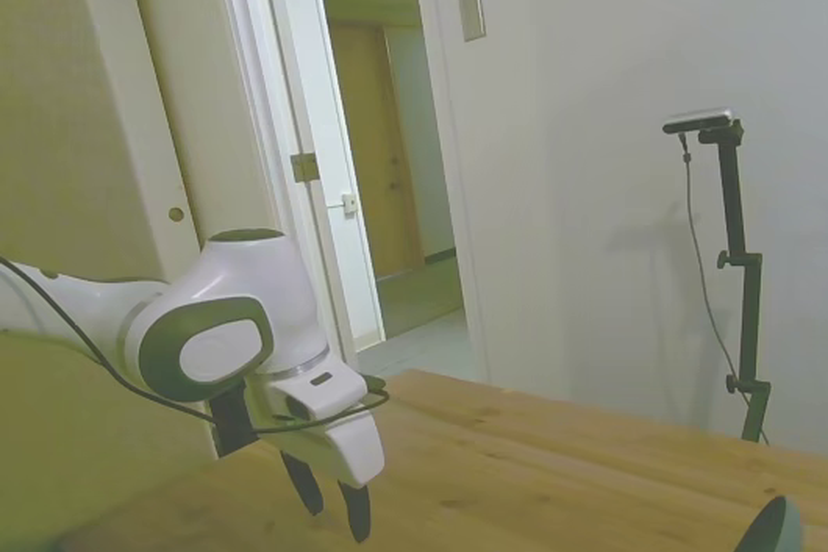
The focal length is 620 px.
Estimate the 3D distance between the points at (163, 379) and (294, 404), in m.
0.121
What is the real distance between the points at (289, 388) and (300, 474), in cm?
16.9
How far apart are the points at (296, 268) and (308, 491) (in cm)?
29.0
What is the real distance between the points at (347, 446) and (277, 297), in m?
0.155
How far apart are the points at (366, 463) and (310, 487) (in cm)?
16.3
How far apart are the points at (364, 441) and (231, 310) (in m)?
0.177
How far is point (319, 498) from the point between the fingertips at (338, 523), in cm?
4.3
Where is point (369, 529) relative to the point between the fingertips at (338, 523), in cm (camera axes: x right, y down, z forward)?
4.2, -0.3, -2.7
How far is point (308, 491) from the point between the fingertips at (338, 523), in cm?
5.1
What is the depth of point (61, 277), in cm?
54.1
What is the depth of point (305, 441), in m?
0.645
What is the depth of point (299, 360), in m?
0.600
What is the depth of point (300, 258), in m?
0.599
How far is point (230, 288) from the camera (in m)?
0.545
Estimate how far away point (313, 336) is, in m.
0.613
